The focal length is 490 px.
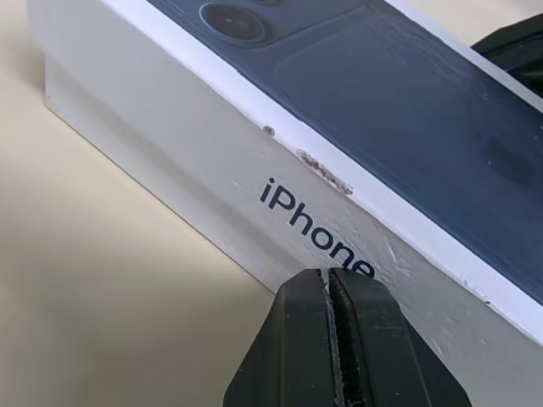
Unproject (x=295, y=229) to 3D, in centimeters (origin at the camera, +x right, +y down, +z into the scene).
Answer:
(0.5, 0.5, 10.0)

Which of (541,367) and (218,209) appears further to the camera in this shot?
(218,209)

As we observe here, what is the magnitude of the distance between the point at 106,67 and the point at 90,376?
67mm

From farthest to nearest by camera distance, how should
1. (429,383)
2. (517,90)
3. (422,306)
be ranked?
(517,90) → (422,306) → (429,383)

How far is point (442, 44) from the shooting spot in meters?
0.153

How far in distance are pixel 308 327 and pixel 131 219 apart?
69 mm

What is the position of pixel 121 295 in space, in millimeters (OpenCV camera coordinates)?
(-34, 21, 110)

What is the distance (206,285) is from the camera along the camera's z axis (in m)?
0.118

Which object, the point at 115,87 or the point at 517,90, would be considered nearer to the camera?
the point at 115,87

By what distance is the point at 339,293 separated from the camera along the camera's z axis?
85 mm

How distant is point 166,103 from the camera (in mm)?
106

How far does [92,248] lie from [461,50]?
0.124 m

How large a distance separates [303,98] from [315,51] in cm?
2.3

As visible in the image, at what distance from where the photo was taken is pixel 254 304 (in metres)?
0.118

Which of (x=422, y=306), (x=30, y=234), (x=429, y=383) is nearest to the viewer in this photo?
(x=429, y=383)

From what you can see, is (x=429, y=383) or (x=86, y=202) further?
(x=86, y=202)

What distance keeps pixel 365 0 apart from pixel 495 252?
0.095 metres

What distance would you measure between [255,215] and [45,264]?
4.9cm

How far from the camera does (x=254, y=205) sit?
4.12 inches

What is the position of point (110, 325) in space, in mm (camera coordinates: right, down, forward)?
(-35, 26, 104)

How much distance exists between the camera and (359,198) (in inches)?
3.47

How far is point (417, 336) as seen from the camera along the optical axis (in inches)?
2.93

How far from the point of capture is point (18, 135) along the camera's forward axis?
5.31 inches
